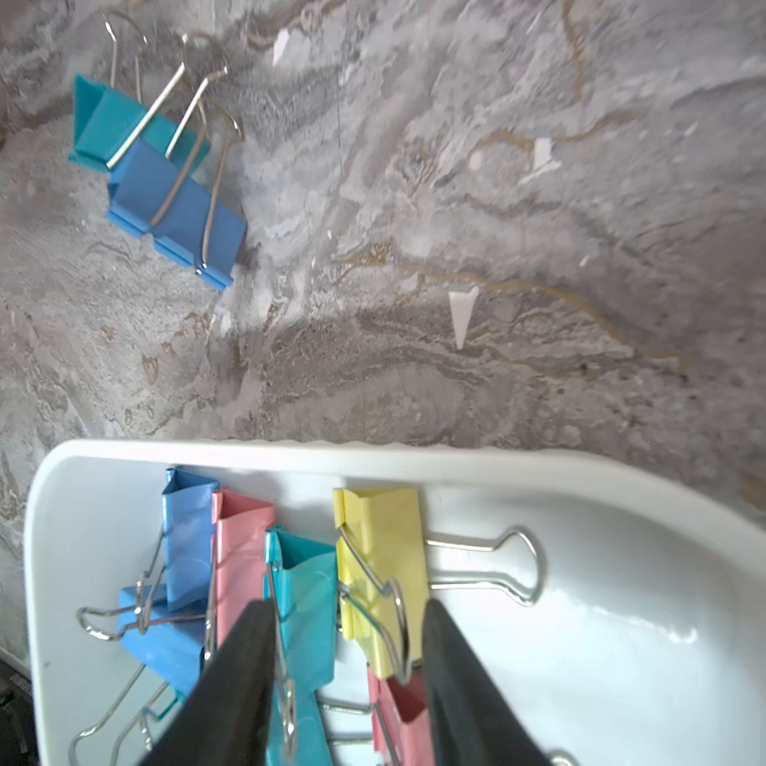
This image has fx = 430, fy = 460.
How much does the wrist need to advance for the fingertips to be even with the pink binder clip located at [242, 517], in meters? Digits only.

0.065

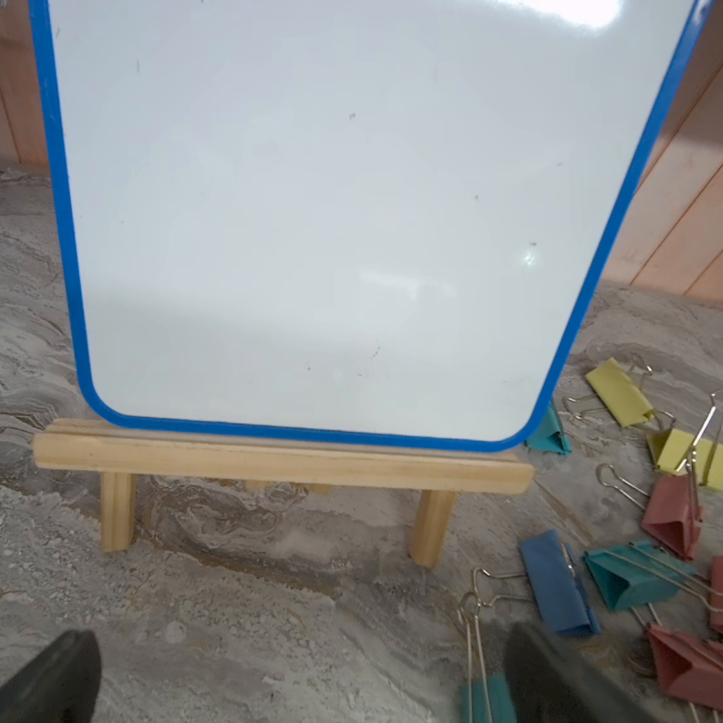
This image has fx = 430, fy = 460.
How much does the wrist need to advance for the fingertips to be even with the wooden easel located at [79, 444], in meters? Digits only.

0.087

